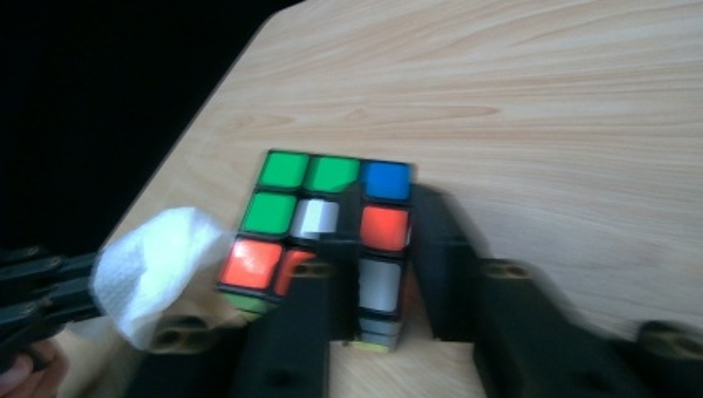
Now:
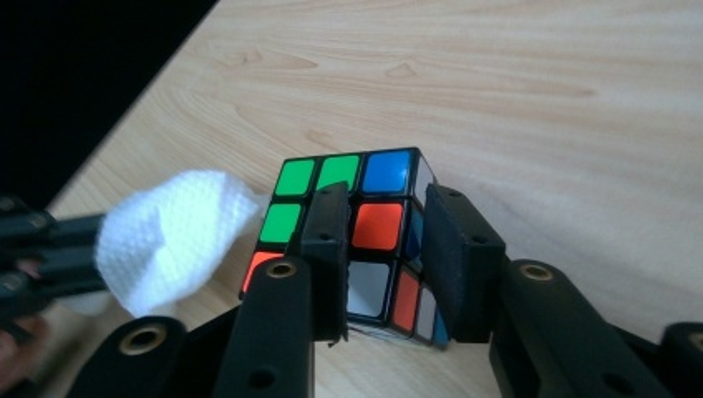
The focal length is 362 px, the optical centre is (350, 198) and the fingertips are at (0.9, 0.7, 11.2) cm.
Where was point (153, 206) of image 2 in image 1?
[138, 239]
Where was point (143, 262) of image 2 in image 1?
[131, 285]
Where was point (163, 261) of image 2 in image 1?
[145, 282]
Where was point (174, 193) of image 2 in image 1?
[155, 227]
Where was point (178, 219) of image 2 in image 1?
[157, 248]
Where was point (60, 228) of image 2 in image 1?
[69, 264]
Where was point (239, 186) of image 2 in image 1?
[208, 217]
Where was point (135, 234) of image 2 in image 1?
[124, 263]
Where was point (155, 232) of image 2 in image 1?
[139, 260]
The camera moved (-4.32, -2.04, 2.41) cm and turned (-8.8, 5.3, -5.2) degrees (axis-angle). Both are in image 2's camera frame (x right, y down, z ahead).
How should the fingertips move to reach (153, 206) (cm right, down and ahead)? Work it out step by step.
Match in image 1: (138, 239)
Lens distortion: small
With the camera's turn undone = (138, 239) rotated by (8.8, -5.3, 5.2) degrees = (90, 162)
Parallax in x = 90 − 153 = -63 px
Pixels from centre = 90 − 350 = -260 px
Depth = (focal length × move right − pixels from centre × move ahead) ÷ parallax = (362 × (-4.32) − (-260) × 2.41) ÷ (-63) = (-1563.84 − (-626.6)) ÷ (-63) = -937.24 ÷ (-63) = 14.9 cm
Right of the camera = (x − centre x) × depth ÷ focal length = (153 − 350) × 14.9 ÷ 362 = -8.1 cm
Down from the camera = (y − centre y) × depth ÷ focal length = (206 − 198) × 14.9 ÷ 362 = 0.3 cm
From the fingertips = (right, down, depth) − fingertips = (-8.1, 0.3, 14.9) − (0.9, 0.7, 11.2) = (-9.0, -0.4, 3.7) cm
Between the fingers? no
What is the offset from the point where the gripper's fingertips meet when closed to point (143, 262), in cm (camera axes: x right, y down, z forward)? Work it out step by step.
Match in image 1: (131, 285)
Lens distortion: small
With the camera's turn undone = (131, 285) rotated by (8.8, -5.3, 5.2) degrees = (83, 209)
Parallax in x = 83 − 143 = -60 px
Pixels from centre = 83 − 350 = -267 px
Depth = (focal length × move right − pixels from centre × move ahead) ÷ parallax = (362 × (-4.32) − (-267) × 2.41) ÷ (-60) = (-1563.84 − (-643.47)) ÷ (-60) = -920.37 ÷ (-60) = 15.3 cm
Right of the camera ≈ -8.9 cm
Down from the camera ≈ 2.7 cm
From the fingertips = (right, down, depth) − fingertips = (-8.9, 2.7, 15.3) − (0.9, 0.7, 11.2) = (-9.8, 2.0, 4.1) cm
Between the fingers? no
